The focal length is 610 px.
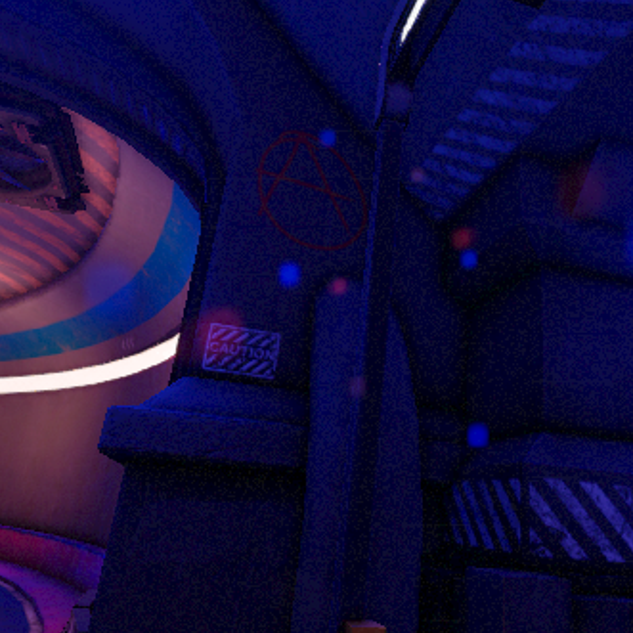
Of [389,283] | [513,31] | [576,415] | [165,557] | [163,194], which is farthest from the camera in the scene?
[163,194]

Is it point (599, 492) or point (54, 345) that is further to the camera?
point (54, 345)

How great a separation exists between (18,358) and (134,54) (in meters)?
27.1

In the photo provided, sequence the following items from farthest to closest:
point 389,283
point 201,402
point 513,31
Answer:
point 201,402
point 513,31
point 389,283

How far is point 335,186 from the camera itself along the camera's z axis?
8.92m

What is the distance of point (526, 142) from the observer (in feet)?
22.0

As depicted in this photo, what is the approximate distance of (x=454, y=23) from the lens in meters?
6.46

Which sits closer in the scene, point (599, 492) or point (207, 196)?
point (599, 492)

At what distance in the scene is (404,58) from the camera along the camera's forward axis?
4.88 m

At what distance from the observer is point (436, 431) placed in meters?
7.93

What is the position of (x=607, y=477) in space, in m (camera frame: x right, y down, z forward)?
(2.98, 1.62, 6.05)

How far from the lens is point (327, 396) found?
22.6 ft

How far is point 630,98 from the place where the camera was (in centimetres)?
573

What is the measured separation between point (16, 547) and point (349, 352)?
1064 inches

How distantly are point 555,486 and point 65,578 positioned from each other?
893 inches

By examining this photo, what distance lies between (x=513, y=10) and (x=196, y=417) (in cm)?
545

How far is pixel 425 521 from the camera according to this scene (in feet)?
24.6

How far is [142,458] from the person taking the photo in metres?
6.92

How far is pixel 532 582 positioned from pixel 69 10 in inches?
476

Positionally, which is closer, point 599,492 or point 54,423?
point 599,492

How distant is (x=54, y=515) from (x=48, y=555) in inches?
102

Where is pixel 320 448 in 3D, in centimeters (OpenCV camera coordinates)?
(9, 135, 657)

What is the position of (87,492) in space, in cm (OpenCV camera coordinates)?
(-896, 690, 2665)
